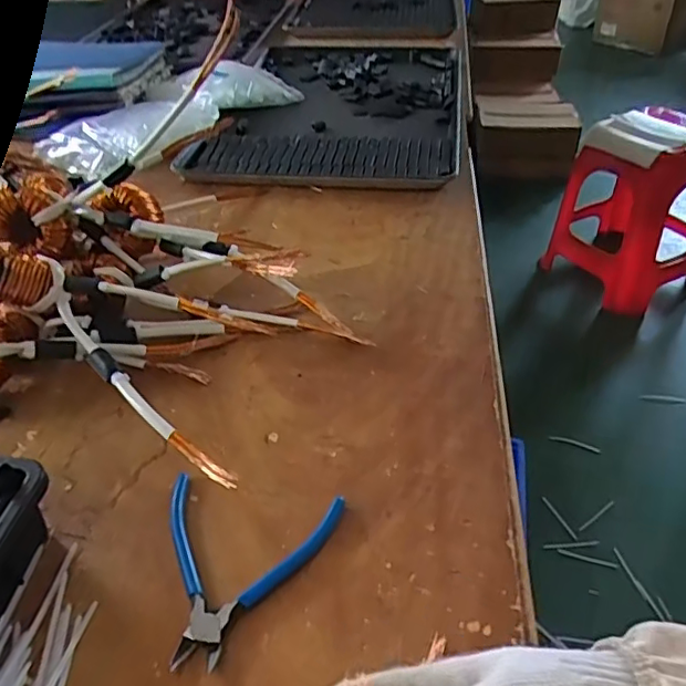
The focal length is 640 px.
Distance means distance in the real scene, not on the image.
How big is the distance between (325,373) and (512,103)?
2217mm

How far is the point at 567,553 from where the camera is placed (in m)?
1.238

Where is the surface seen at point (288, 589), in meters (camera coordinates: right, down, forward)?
(-0.036, 0.164, 0.424)

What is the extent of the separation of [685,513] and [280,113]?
117.7 cm

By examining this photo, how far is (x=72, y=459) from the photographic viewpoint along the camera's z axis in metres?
0.516

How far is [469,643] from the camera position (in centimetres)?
39.7

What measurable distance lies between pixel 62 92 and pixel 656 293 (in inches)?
62.47

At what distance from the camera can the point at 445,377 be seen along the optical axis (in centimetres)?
57.3

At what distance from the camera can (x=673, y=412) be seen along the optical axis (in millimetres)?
1554

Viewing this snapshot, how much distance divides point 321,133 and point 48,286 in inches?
21.60

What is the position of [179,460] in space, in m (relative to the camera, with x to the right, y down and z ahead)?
(-0.129, 0.093, 0.506)

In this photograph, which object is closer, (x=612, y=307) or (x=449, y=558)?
(x=449, y=558)

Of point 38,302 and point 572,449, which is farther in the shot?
point 572,449

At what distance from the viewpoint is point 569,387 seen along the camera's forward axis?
5.132 feet

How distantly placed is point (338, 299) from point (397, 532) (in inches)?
11.09

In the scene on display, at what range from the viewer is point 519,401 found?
4.872 ft

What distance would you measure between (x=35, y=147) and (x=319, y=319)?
0.612m

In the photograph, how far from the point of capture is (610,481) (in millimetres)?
1376

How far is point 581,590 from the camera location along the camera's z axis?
118.9cm

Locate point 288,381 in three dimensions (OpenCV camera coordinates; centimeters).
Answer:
(-5.0, 3.5, 58.1)

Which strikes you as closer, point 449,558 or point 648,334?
point 449,558

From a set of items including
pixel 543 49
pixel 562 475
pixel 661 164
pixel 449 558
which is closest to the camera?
pixel 449 558

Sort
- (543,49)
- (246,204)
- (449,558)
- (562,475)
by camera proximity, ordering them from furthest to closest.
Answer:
(543,49) > (562,475) > (246,204) > (449,558)
